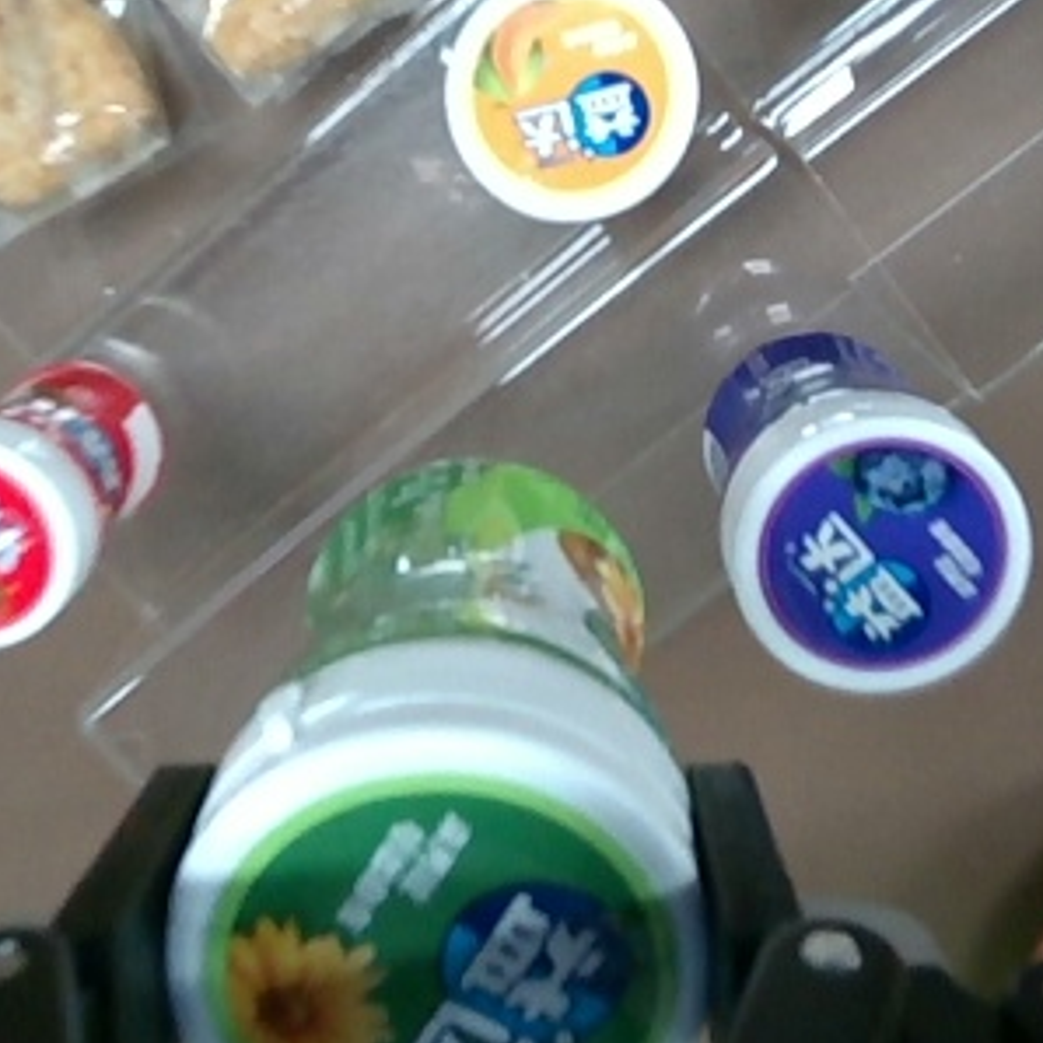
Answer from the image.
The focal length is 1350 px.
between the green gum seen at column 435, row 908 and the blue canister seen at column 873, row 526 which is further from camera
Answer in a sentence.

Given the green gum seen at column 435, row 908 and the blue canister seen at column 873, row 526, the farther one from the lens is the blue canister.

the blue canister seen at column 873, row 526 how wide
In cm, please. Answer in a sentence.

To fit around the blue canister seen at column 873, row 526, the fingers should spread 5 cm.

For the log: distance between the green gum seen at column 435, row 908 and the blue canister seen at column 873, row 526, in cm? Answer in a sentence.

The 3D distance between the green gum seen at column 435, row 908 and the blue canister seen at column 873, row 526 comes to 14 cm.

